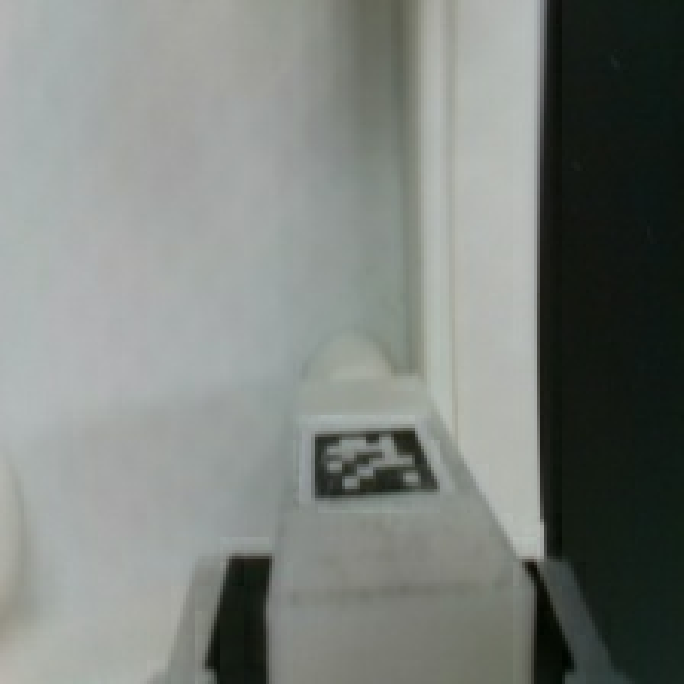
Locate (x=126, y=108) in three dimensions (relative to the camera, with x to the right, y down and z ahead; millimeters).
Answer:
(-61, -35, 134)

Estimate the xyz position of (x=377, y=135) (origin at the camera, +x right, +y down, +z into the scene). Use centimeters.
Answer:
(0.9, -3.2, 13.8)

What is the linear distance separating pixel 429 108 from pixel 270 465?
0.251 ft

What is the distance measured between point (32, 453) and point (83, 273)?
0.116ft

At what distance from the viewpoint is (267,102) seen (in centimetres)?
13.6

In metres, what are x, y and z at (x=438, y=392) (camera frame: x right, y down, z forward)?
(0.023, 0.008, 0.121)

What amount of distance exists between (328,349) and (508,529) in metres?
0.056

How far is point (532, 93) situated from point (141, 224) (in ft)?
0.347

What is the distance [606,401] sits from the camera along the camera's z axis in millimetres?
153

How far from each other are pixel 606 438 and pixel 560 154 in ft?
0.176

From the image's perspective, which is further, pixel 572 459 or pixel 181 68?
pixel 572 459

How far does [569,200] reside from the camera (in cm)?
14.5

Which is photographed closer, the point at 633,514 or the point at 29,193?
the point at 29,193

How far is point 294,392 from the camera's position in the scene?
146 mm

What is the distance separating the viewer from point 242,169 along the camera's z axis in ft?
0.451

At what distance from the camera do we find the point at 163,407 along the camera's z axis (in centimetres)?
14.5

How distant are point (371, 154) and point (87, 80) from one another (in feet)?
0.258

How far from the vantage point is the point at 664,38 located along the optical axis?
0.141 meters

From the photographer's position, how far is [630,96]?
143mm

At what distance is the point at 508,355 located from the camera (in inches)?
4.75
